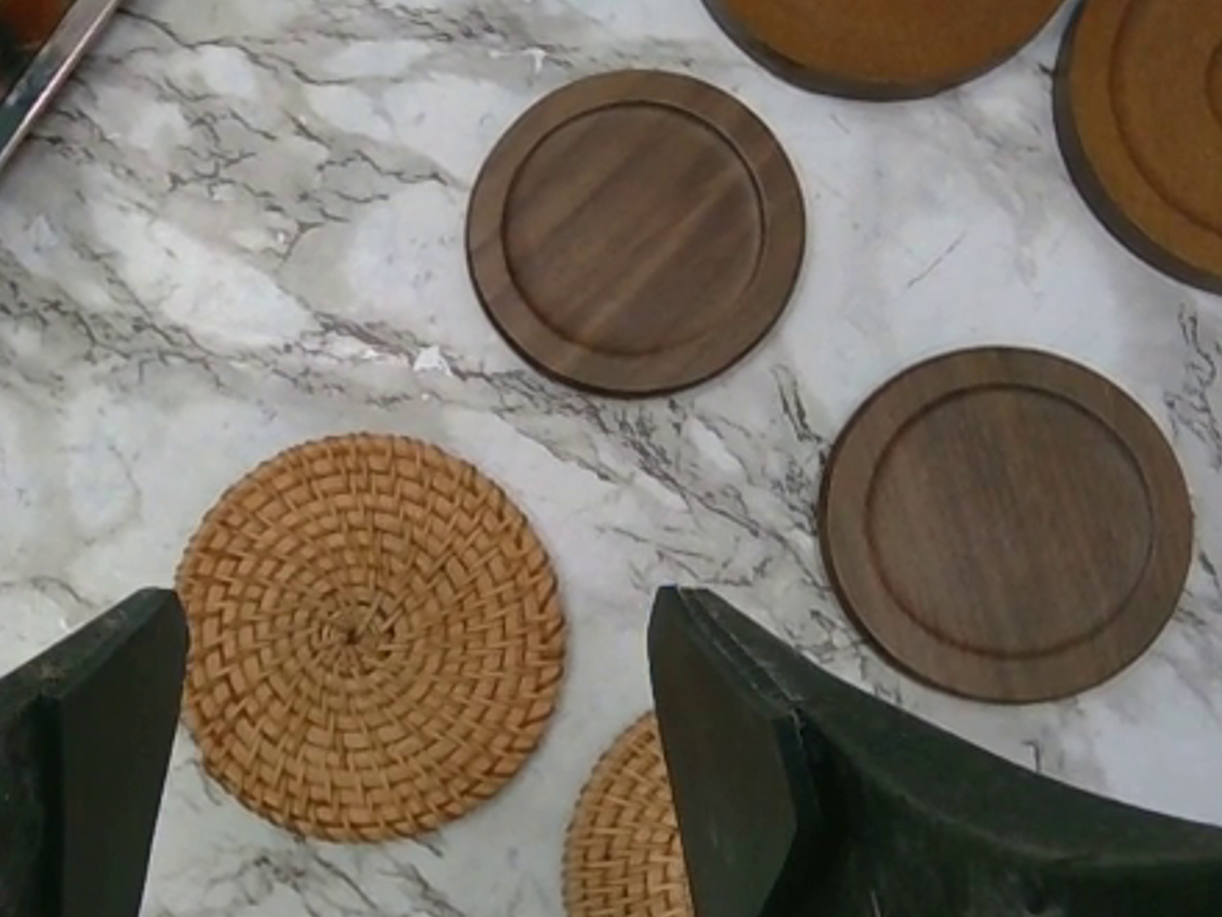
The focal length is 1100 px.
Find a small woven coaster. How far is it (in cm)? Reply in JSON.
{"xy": [631, 912], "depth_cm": 27.4}
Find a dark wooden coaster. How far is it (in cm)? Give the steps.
Pixel: (637, 215)
Edges: (467, 233), (804, 233)
Size in the image = 804 − 467 = 337 px
Physical size ≈ 8.9 cm
Distance = focal length × physical size / size in the image = 1100 × 8.9 / 337 = 29.1 cm
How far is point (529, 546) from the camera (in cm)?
28.7
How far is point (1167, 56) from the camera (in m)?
0.28
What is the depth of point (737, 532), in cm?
28.6
